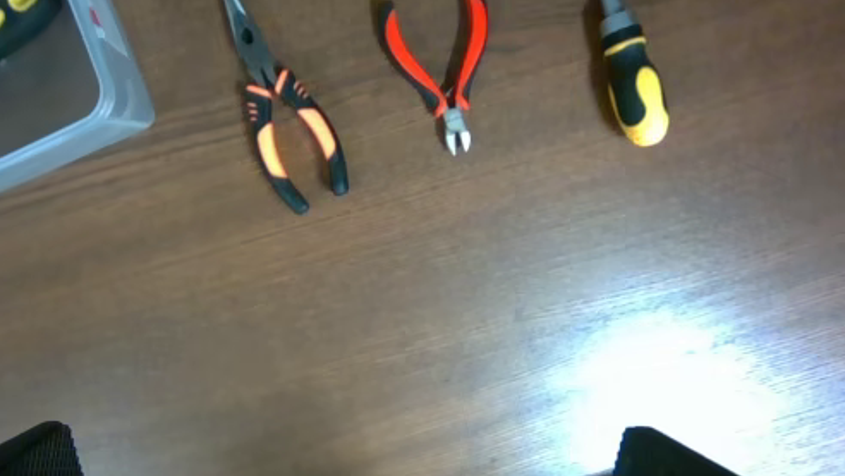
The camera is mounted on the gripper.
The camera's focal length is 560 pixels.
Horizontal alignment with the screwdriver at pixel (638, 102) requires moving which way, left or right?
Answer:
My answer: right.
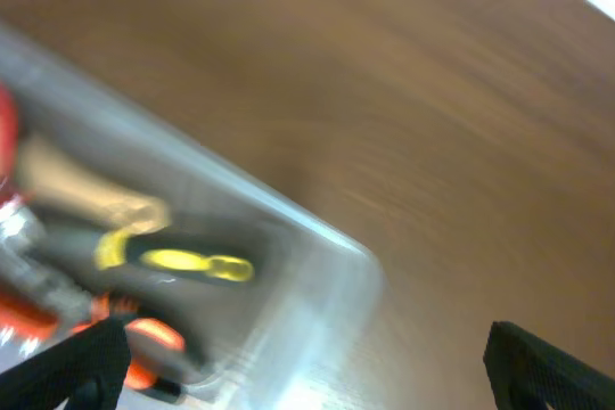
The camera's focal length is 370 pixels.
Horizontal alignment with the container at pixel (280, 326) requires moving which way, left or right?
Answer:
My answer: left.
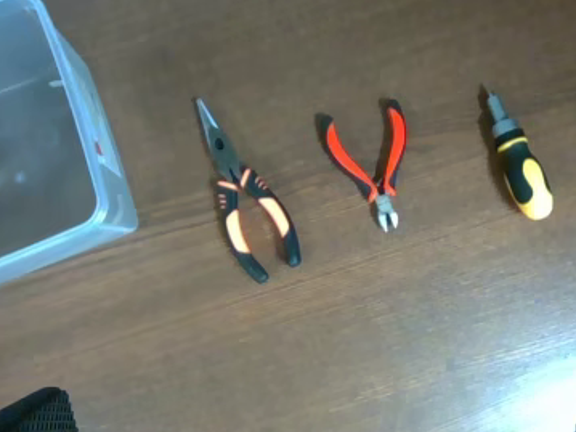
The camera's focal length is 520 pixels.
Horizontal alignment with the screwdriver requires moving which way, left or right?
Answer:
My answer: right.
